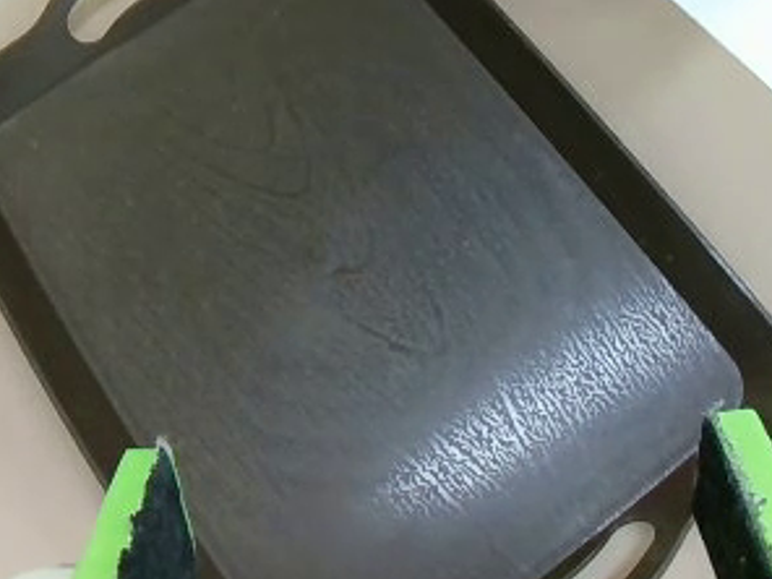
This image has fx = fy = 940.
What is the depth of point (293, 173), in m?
0.47
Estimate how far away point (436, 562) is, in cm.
39.8
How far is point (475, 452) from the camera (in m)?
0.42
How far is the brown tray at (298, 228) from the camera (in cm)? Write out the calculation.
Real size ≈ 25.9 cm
Opposite edges: (165, 437), (582, 103)
Apparent size = sqrt((582 - 165)^2 + (437 - 103)^2) = 534 px
Depth = focal length * real size / apparent size = 940 * 25.9 / 534 = 45.6 cm
